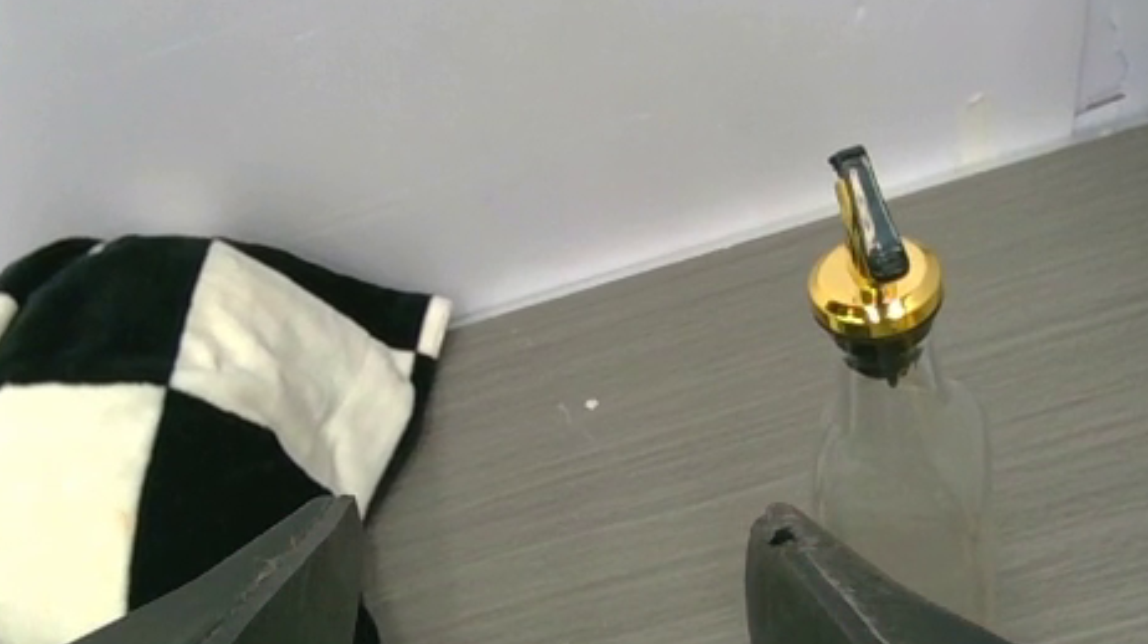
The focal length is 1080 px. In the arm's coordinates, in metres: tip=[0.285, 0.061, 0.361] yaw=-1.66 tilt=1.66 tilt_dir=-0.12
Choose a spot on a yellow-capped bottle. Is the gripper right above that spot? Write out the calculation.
Yellow-capped bottle: at (905, 433)
Going straight down, the gripper lands: below the picture
Error right in the picture: about 0.063 m
Error up in the picture: about 0.120 m
Picture right, in the arm's axes = (cos(yaw), sin(yaw)) = (cos(-1.66), sin(-1.66)) = (-0.089, -0.996)
Picture up, in the arm's axes = (-sin(yaw), cos(yaw)) = (0.996, -0.089)
Move = error right * picture right + error up * picture up = 0.063 * (-0.089, -0.996) + 0.120 * (0.996, -0.089) = (0.114, -0.073) m
Target = tip + move = (0.285, 0.061) + (0.114, -0.073) = (0.399, -0.012) m
Distance to move = sqrt(0.114^2 + (-0.073)^2) = 0.135 m
Lined up (within 0.02 m)? 0.135 >= 0.02, so no
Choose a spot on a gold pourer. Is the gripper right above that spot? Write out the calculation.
Gold pourer: at (875, 284)
Going straight down, the gripper lands: below the picture
Error right in the picture: about 0.062 m
Error up in the picture: about 0.125 m
Picture right, in the arm's axes = (cos(yaw), sin(yaw)) = (cos(-1.66), sin(-1.66)) = (-0.089, -0.996)
Picture up, in the arm's axes = (-sin(yaw), cos(yaw)) = (0.996, -0.089)
Move = error right * picture right + error up * picture up = 0.062 * (-0.089, -0.996) + 0.125 * (0.996, -0.089) = (0.119, -0.073) m
Target = tip + move = (0.285, 0.061) + (0.119, -0.073) = (0.404, -0.012) m
Distance to move = sqrt(0.119^2 + (-0.073)^2) = 0.140 m
Lined up (within 0.02 m)? 0.140 >= 0.02, so no
